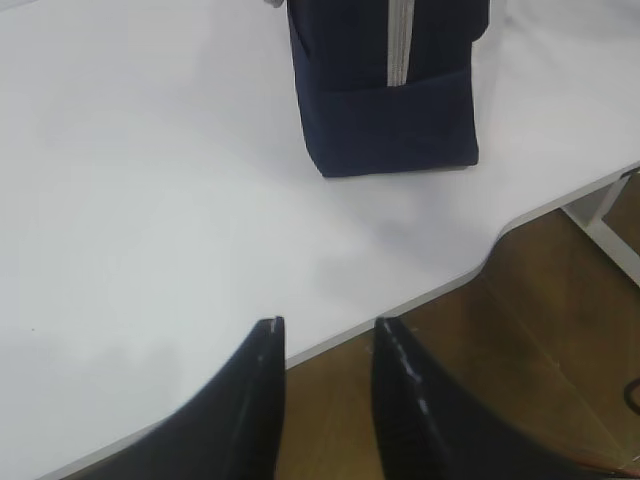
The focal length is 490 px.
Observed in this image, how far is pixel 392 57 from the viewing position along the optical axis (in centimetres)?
33.3

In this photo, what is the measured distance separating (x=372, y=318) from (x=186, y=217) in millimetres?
182

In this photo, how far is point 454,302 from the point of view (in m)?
1.152

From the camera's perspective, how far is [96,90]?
53.6 cm

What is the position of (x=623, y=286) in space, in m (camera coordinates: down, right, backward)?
(0.144, 0.698, -1.142)

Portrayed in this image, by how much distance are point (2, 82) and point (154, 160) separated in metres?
0.242

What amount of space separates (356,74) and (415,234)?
0.437ft

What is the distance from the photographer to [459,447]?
67mm

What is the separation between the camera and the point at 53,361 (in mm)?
357

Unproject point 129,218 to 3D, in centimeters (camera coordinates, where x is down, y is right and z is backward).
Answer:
(-0.5, -16.5, -42.8)

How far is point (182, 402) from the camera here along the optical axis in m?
0.331

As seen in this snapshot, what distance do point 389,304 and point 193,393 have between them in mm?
149

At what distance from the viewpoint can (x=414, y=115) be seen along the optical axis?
1.212ft

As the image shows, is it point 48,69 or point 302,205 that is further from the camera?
point 48,69

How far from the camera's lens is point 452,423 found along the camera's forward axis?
7.4 cm

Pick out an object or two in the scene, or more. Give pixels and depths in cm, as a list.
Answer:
- white table leg (606, 236): 112.9 cm
- brown floor (500, 380): 104.5 cm
- bag (380, 90): 35.1 cm

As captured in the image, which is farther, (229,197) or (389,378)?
(229,197)

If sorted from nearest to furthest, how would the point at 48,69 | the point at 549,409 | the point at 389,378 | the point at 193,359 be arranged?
the point at 389,378 → the point at 193,359 → the point at 48,69 → the point at 549,409
